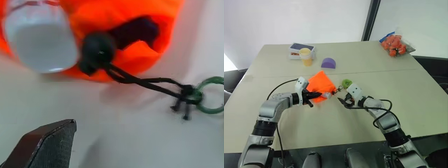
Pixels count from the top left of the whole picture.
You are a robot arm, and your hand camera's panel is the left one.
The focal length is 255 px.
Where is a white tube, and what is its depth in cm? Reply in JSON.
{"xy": [40, 27], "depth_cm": 11.3}
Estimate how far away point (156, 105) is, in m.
0.147
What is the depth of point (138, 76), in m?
0.154
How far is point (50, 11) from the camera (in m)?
0.115
